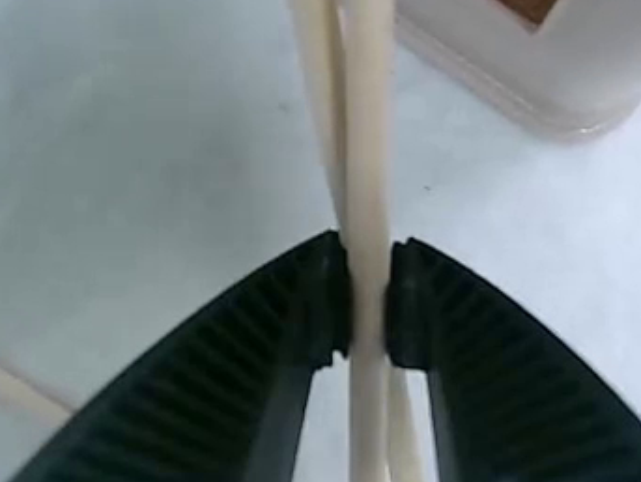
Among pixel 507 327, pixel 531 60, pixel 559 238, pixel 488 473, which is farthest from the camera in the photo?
pixel 559 238

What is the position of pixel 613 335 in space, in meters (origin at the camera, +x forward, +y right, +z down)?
(0.190, 0.066, 0.021)

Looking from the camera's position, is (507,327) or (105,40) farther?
(105,40)

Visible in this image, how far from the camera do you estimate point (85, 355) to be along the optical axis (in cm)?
20.4

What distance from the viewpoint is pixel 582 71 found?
144 mm

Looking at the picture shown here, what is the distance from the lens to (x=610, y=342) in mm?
191

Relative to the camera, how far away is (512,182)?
0.634ft

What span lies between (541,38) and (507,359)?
0.061 metres

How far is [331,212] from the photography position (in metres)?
0.198

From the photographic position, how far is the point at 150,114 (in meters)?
0.203

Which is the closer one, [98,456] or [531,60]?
[98,456]

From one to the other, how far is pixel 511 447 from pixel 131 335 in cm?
12.8

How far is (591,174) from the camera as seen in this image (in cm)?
19.1

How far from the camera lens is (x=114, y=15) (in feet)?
0.671

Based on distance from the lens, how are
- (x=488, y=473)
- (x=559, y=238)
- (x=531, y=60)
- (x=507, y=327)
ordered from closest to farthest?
(x=488, y=473) → (x=507, y=327) → (x=531, y=60) → (x=559, y=238)

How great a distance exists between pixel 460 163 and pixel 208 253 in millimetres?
62

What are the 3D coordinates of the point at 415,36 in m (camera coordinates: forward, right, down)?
(0.190, 0.022, -0.047)

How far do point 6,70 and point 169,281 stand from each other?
0.065m

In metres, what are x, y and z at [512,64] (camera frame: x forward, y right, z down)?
(0.165, 0.039, -0.035)

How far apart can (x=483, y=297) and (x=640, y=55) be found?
44 mm

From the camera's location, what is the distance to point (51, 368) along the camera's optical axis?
20.5cm

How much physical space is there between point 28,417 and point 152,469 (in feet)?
0.411

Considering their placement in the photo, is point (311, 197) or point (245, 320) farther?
point (311, 197)
